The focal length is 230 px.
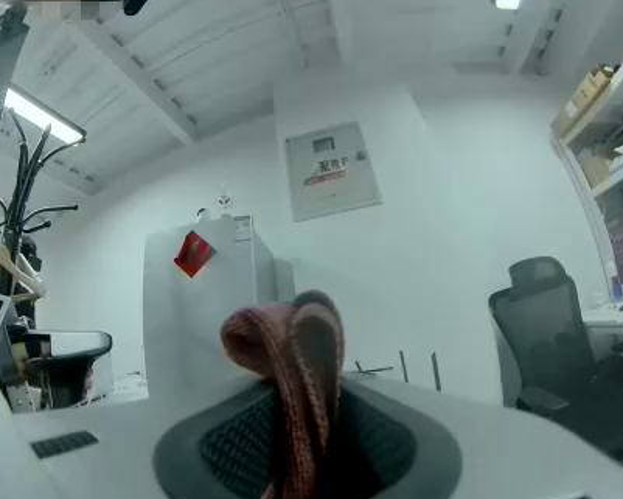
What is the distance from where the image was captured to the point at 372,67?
4.691ft

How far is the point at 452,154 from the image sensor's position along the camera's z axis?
1.348 metres

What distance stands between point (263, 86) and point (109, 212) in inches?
80.58

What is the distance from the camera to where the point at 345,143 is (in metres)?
1.293

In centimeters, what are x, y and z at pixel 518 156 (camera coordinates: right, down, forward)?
(143.8, -65.7, 124.8)

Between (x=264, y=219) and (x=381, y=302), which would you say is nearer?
(x=381, y=302)

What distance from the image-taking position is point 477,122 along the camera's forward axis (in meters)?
1.376

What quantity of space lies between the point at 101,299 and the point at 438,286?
107.60 inches

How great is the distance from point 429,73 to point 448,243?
5.231ft

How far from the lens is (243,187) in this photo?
1662 mm

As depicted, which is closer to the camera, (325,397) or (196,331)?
(325,397)

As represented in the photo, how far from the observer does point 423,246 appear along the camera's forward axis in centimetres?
105.8

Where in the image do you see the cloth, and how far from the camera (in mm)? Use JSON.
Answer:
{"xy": [283, 347], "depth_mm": 88}

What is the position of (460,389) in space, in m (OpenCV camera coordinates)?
(0.677, 0.634, 0.856)

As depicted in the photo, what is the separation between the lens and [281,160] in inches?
53.72

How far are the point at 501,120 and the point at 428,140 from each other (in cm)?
84.8

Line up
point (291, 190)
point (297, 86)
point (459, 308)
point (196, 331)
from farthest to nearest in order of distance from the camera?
point (297, 86), point (291, 190), point (459, 308), point (196, 331)

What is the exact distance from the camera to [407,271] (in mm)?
1048
